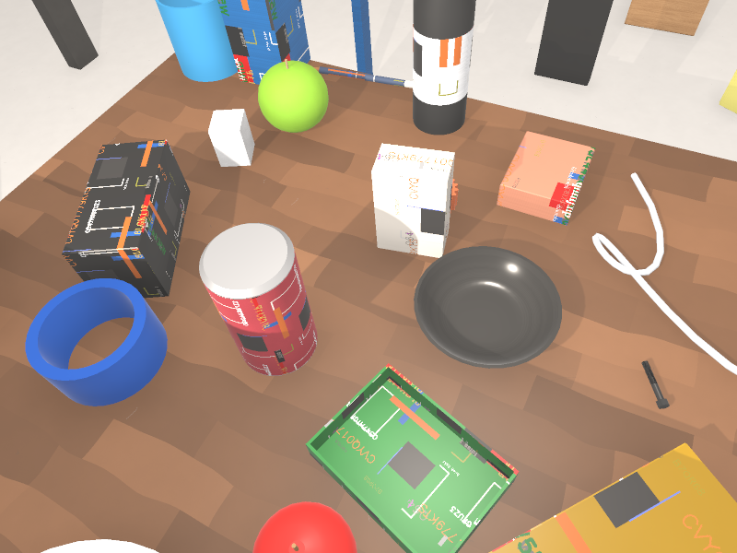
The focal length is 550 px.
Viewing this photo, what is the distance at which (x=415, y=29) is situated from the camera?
21.19 inches

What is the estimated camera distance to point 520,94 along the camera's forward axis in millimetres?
1945

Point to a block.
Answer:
(231, 137)

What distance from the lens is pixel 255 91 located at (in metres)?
0.690

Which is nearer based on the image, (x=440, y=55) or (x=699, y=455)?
(x=699, y=455)

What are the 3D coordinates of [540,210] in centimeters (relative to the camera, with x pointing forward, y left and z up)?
(53.0, -16.6, 6.3)

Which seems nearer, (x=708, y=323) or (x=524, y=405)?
(x=524, y=405)

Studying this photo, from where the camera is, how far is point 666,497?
0.353m

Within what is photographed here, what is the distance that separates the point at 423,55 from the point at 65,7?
6.882 feet

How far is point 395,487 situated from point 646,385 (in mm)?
211

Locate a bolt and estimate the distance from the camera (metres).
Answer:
(655, 386), 0.422 metres

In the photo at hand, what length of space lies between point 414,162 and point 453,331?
14.4 centimetres

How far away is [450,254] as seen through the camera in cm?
48.6

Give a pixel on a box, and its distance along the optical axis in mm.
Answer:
(413, 198), 461 mm

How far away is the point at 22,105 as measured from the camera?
2.101 metres

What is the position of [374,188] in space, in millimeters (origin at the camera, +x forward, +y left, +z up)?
(463, -5, 74)

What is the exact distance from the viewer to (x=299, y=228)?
55.0 centimetres

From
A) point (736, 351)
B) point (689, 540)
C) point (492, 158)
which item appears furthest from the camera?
point (492, 158)

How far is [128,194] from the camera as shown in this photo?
0.491 m

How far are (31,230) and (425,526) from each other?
48.7cm
